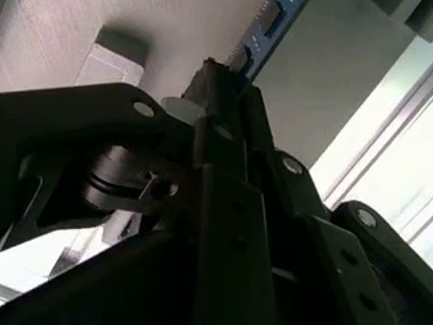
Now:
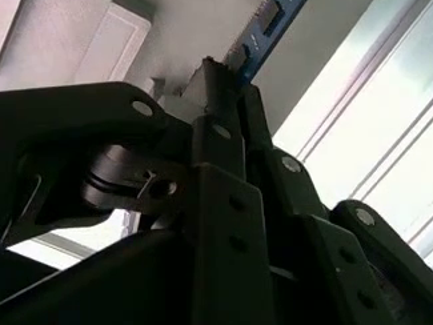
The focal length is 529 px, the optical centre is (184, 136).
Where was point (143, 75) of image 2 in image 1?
hidden
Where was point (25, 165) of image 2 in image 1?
on the gripper
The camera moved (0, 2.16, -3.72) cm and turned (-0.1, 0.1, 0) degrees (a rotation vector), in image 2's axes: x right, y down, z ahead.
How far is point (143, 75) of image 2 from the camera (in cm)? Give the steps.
Same point in image 1: hidden, so can't triangulate
Depth ≈ 22.3 cm
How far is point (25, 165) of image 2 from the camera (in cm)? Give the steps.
Same point in image 1: it moves with the camera, so can't triangulate
Depth ≈ 8.9 cm
